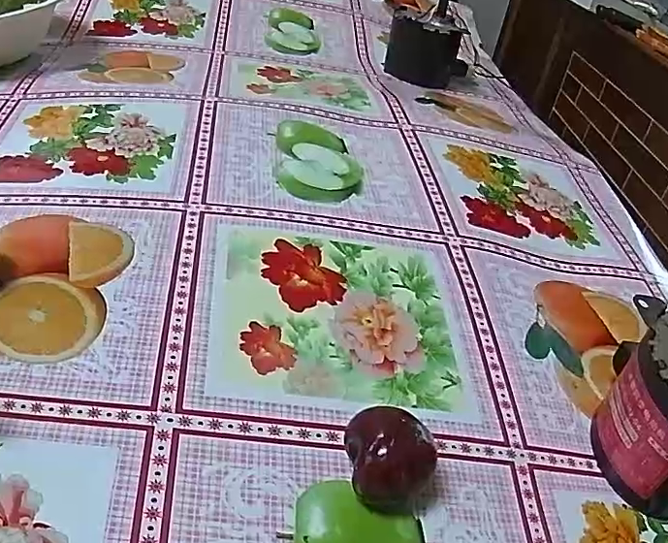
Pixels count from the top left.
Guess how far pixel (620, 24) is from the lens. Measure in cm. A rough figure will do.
106 centimetres
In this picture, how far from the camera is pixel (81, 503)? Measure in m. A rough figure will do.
0.14 metres
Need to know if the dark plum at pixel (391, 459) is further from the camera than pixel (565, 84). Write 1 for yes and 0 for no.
0
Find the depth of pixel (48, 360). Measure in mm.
184 millimetres
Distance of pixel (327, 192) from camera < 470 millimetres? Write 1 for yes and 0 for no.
1
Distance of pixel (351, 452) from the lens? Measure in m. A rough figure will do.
0.17 metres
